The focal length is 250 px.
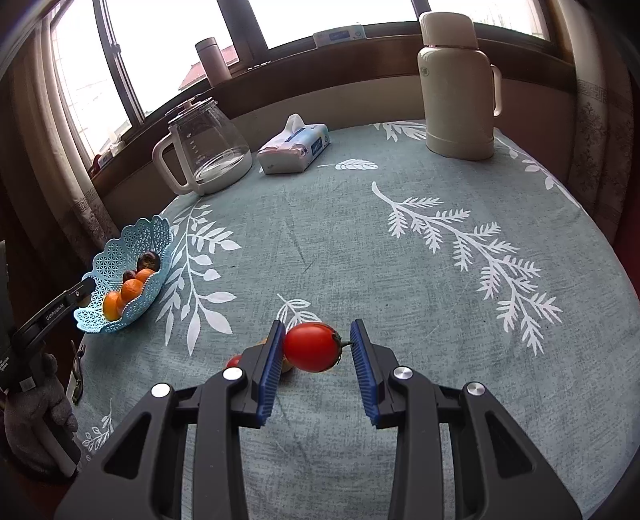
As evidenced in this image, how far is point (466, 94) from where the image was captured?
24.0cm

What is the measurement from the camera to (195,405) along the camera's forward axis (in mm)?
64

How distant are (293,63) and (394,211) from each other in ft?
1.645

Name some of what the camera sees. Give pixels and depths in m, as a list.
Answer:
- tissue pack [293, 150]: 0.378 m
- cream thermos flask [456, 83]: 0.235 m

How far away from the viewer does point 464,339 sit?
0.488 ft

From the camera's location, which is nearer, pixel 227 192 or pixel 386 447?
pixel 386 447

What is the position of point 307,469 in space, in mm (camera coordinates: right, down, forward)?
(-6, 129, 114)

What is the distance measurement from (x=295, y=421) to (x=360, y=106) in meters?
0.647

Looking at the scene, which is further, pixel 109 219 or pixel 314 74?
pixel 109 219

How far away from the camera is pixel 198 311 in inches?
9.54

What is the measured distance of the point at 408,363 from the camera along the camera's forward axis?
0.152m

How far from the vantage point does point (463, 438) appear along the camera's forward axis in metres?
0.052

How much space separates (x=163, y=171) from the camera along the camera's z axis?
0.392m

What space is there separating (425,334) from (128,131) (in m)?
1.155

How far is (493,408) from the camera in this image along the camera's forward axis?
0.052 meters

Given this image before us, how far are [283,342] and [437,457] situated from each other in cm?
8.6

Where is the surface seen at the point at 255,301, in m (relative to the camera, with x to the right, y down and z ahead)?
(-0.060, 0.036, 0.232)
